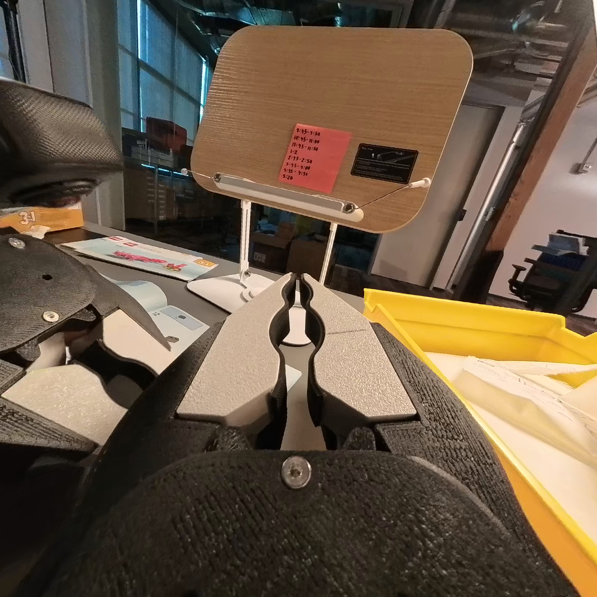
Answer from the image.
**In this picture, how far from the camera is the surface at (498, 251)? [meters] Digits only.**
2.323

**In this picture, how far from the camera is the surface at (416, 27)? [meters] Digits only.**
2.339

**In this picture, how far from the camera is the surface at (352, 149)? [meters] Digits only.**
0.312

**In this picture, how far from the camera is the surface at (441, 292)? [meters] Digits only.**
3.749

**In this picture, how far from the camera is the surface at (37, 481)? [meters] Digits only.**
0.131

**In this picture, how far from the camera is the surface at (357, 357)? [meters] Digits only.**
0.082

**So how far away from us is the surface at (383, 412) in this picture? [meters] Digits only.**
0.065

**how far apart the surface at (498, 251) and the surface at (357, 357)
[meters] Digits only.**
2.934

